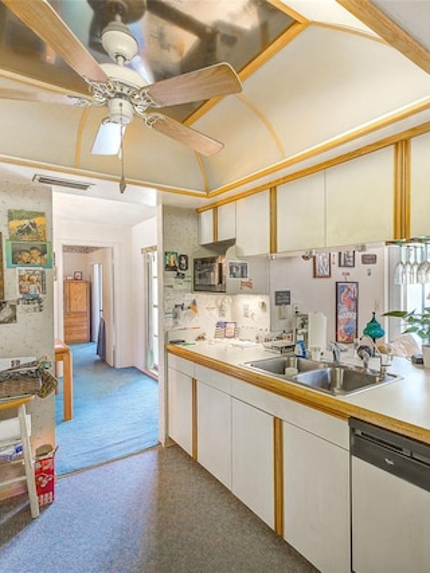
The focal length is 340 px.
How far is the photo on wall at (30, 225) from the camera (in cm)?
259.6
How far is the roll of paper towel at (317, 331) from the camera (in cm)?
249.5
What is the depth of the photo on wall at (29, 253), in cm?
259.4
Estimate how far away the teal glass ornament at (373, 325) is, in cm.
227.3
